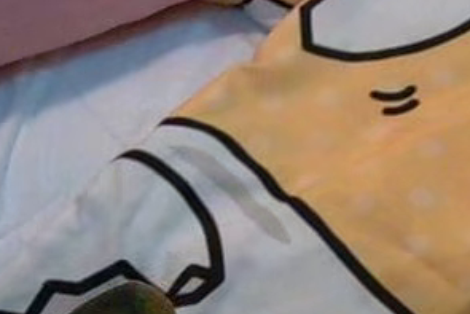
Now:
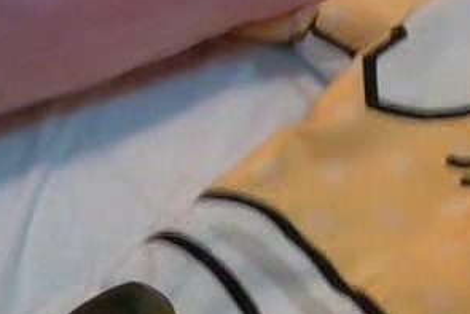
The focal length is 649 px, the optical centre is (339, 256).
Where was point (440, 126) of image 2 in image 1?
[365, 65]
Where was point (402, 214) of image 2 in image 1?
[332, 137]
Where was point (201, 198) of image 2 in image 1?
[161, 124]
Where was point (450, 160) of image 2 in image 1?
[373, 93]
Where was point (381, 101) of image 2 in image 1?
[315, 44]
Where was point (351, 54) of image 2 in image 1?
[290, 8]
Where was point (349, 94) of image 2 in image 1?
[288, 39]
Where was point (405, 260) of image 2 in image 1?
[334, 173]
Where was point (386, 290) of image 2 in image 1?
[318, 197]
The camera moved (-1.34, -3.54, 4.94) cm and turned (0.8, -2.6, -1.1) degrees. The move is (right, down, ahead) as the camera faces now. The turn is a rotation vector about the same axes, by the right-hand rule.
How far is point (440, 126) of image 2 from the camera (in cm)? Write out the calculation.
Match in image 1: (365, 65)
Lens distortion: small
With the camera's turn undone = (365, 65) rotated by (-0.8, 2.6, 1.1) degrees = (398, 75)
Shift in y = 75 - 126 = -51 px
Pixels from centre = 75 - 256 = -181 px
Depth = (focal length * move down - pixels from centre * move ahead) / shift = (649 * (-3.54) - (-181) * 4.94) / (-51) = (-2297.46 - (-894.14)) / (-51) = -1403.32 / (-51) = 27.5 cm
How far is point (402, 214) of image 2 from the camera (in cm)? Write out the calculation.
Match in image 1: (332, 137)
Lens distortion: small
With the camera's turn undone = (332, 137) rotated by (-0.8, 2.6, 1.1) degrees = (364, 146)
Shift in y = 146 - 214 = -68 px
Pixels from centre = 146 - 256 = -110 px
Depth = (focal length * move down - pixels from centre * move ahead) / shift = (649 * (-3.54) - (-110) * 4.94) / (-68) = (-2297.46 - (-543.4)) / (-68) = -1754.06 / (-68) = 25.8 cm
